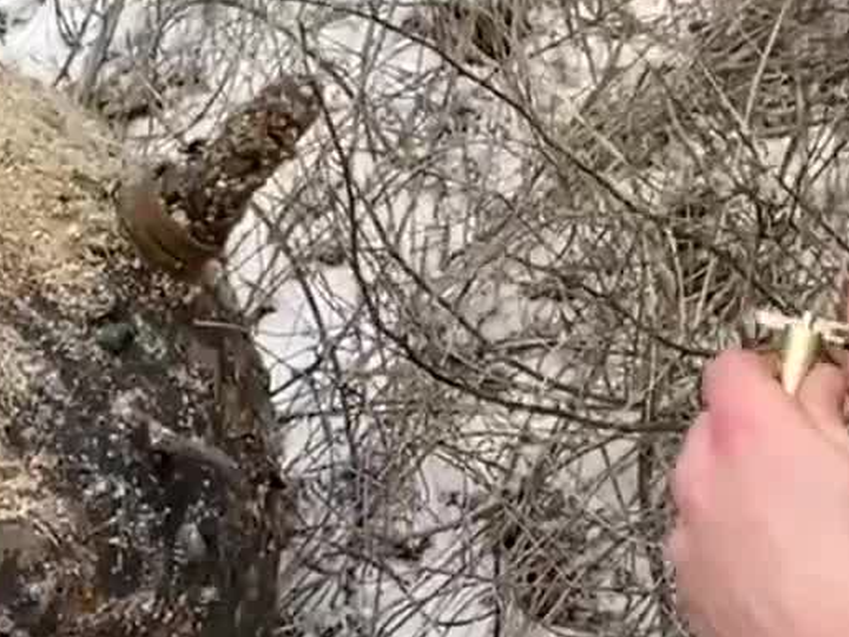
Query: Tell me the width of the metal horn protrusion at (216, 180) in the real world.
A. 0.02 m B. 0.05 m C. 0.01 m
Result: B. 0.05 m
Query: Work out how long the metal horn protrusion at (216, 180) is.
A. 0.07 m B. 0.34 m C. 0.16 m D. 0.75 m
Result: C. 0.16 m
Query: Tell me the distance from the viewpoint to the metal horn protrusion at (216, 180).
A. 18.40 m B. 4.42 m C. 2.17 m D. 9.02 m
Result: C. 2.17 m
